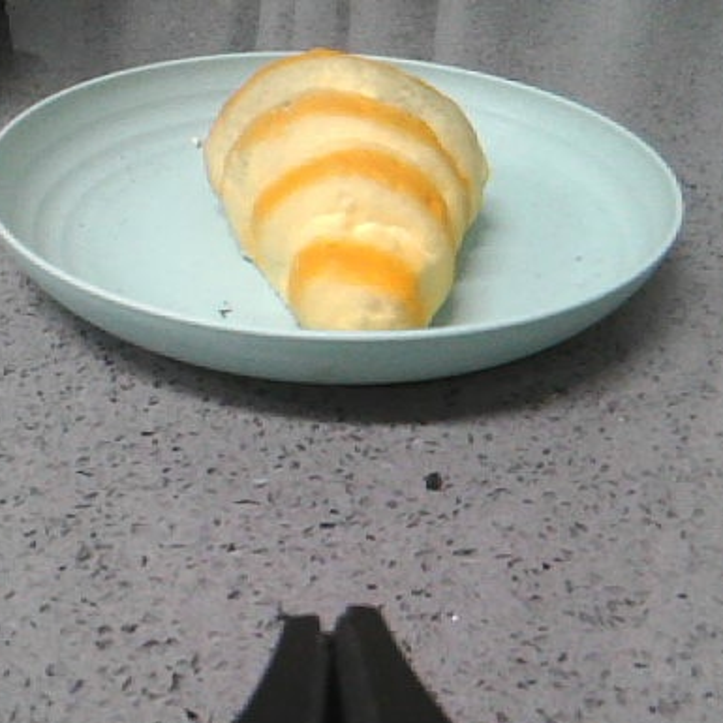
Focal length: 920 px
Relative to the pale green plate seen at (98, 198), which way is the bread in the photo: right or left? Answer: right
robot gripper, reach the bread: which vertical image direction? Answer: up
Down or up — which way should the gripper shift in the frame to retreat from the pale green plate seen at (98, 198)? Answer: down
